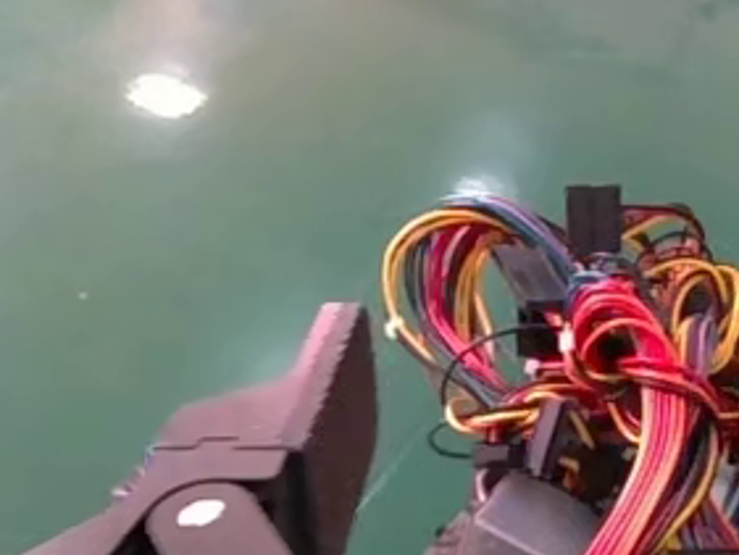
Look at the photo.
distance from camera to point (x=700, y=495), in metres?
0.28
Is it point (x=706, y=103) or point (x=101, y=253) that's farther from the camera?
point (x=706, y=103)
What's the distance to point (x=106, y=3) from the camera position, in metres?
2.51
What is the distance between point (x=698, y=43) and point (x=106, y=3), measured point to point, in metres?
1.40
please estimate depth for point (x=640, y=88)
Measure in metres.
2.60
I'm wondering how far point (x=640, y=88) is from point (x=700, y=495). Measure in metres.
2.44
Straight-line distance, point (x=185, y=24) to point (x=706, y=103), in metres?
1.16
